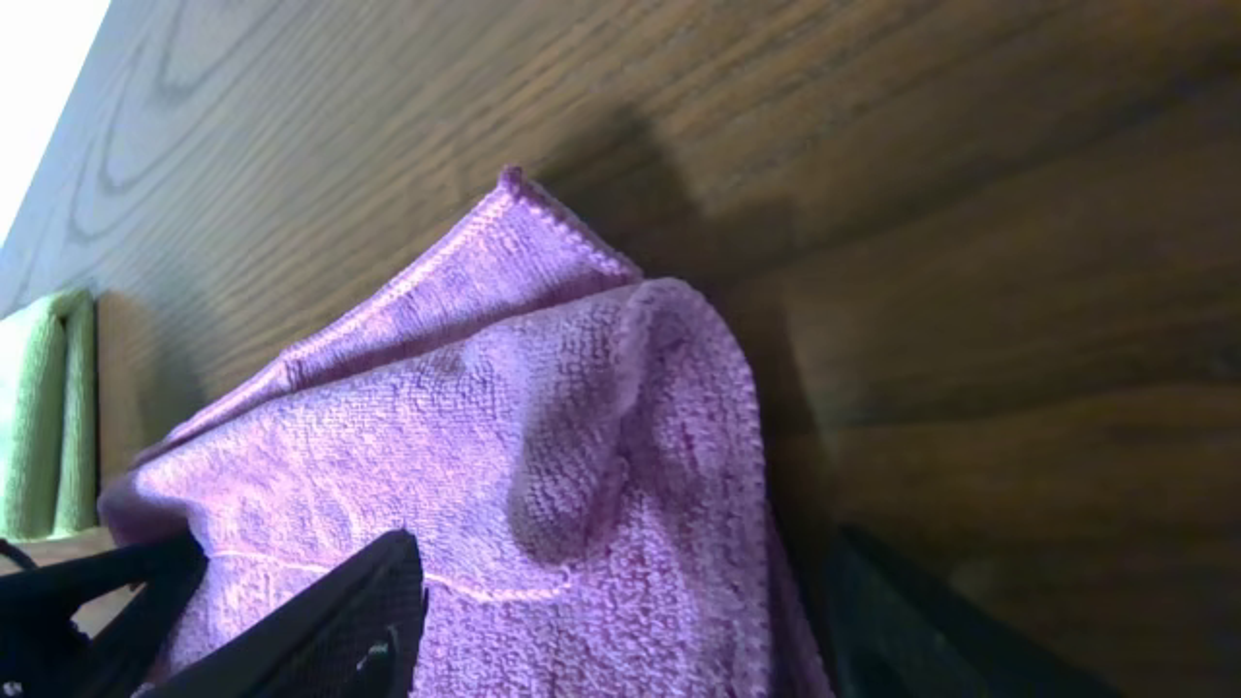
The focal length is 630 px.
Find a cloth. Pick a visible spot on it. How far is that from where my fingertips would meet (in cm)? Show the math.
Where the fingertips would meet: at (613, 577), depth ≈ 9.5 cm
Cloth: at (49, 475), depth ≈ 36.4 cm
Forward = object depth − fingertip depth = 36.4 − 9.5 = 26.9 cm
Right of the fingertips ≈ -33.0 cm
Down from the fingertips ≈ 4.1 cm
Total distance = √(forward² + right² + down²) = √(26.9² + (-33.0)² + 4.1²) = 42.8 cm
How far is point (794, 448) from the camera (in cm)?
10.0
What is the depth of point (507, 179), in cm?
12.4
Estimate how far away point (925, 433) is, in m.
0.088
